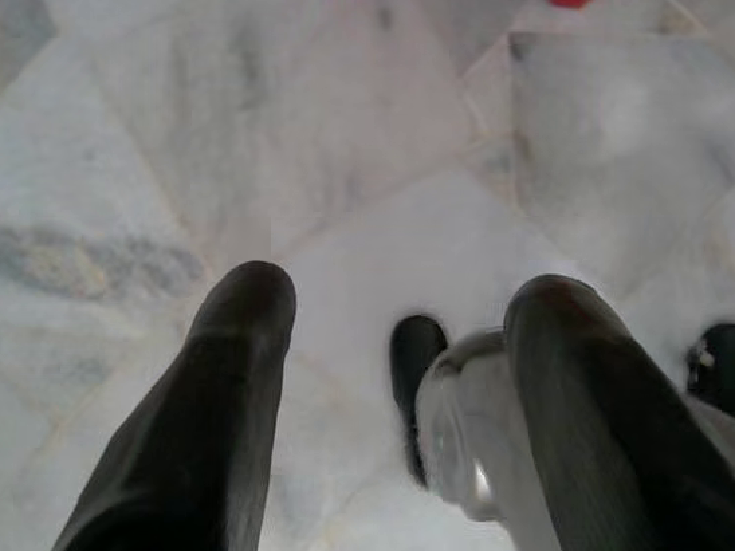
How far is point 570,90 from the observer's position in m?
0.661

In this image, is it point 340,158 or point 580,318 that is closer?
point 580,318

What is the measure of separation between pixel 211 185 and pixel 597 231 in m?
0.465

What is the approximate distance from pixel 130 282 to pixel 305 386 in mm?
243

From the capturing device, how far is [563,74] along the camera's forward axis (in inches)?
26.06

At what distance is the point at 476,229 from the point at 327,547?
16.40 inches

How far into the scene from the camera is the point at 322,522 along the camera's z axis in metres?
0.644

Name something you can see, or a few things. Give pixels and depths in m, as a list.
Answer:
- marble floor (130, 161): 0.653 m

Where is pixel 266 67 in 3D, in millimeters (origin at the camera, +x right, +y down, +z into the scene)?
(-123, -251, 658)

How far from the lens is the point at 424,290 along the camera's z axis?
2.136ft

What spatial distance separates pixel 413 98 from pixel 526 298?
59.9cm

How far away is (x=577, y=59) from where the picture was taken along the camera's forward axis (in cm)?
66.3

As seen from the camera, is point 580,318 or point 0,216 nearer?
point 580,318

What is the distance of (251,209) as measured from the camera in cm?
65.3

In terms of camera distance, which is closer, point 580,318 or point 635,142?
point 580,318

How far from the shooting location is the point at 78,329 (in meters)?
0.648

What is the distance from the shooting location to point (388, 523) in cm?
64.4

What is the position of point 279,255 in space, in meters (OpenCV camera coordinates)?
(-0.106, -0.024, 0.652)
